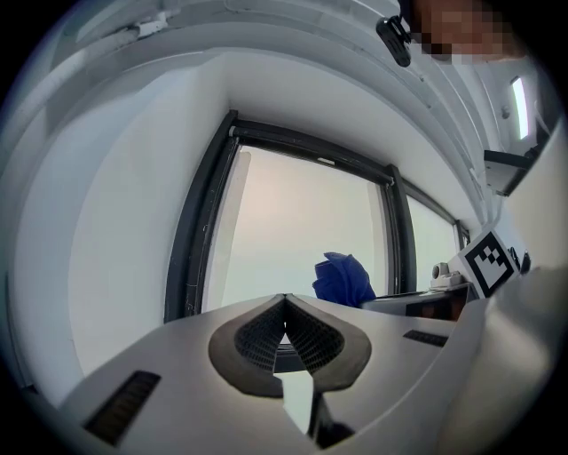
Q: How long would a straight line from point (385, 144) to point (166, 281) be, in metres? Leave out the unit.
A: 1.025
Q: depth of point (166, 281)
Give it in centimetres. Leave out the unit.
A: 26.1
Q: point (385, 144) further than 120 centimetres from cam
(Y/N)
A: N
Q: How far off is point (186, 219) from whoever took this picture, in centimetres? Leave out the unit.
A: 31.3
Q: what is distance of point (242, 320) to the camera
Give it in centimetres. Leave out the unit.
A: 6.6
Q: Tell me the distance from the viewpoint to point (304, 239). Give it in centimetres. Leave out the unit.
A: 50.9
